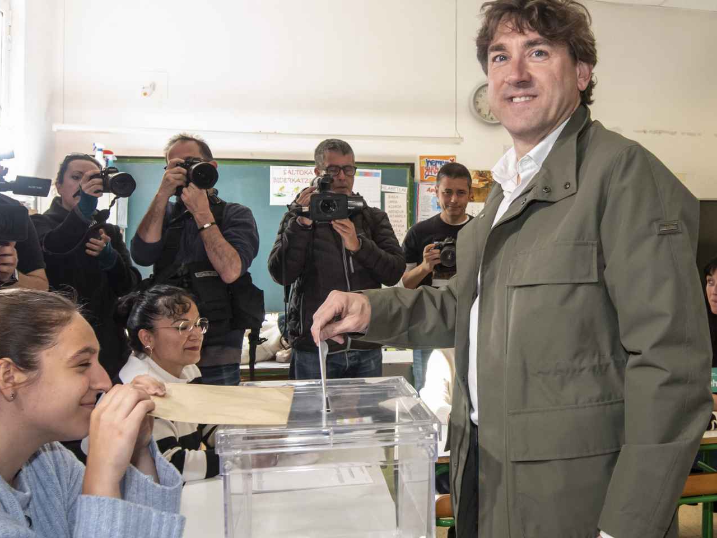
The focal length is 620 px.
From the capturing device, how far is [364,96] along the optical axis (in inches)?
193

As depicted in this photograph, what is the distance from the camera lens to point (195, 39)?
4569 mm

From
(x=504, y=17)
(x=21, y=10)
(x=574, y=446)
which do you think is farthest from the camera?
(x=21, y=10)

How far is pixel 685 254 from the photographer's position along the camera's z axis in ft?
3.04

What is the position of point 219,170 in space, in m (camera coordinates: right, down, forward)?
(-1.06, -0.76, 4.70)

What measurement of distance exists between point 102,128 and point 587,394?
4188 mm

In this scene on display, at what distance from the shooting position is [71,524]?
3.55 feet

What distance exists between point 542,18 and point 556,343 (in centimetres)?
57

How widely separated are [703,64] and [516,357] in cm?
559

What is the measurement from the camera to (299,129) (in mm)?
4804

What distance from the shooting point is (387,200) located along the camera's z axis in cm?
495

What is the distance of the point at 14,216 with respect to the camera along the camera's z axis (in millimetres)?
1678

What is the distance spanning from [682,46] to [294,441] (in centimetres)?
581

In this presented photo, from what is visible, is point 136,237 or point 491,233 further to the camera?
point 136,237

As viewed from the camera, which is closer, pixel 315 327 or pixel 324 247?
pixel 315 327

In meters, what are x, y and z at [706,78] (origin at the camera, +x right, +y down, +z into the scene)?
(2.98, -1.64, 5.53)

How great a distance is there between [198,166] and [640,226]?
1.62 meters

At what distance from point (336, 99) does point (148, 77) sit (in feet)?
4.69

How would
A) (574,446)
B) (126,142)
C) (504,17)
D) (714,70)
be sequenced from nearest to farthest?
(574,446), (504,17), (126,142), (714,70)

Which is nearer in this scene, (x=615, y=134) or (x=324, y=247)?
(x=615, y=134)

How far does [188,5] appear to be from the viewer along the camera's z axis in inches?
179

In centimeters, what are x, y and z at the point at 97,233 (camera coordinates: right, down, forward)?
(-98, -13, 226)

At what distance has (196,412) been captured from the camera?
2.64ft
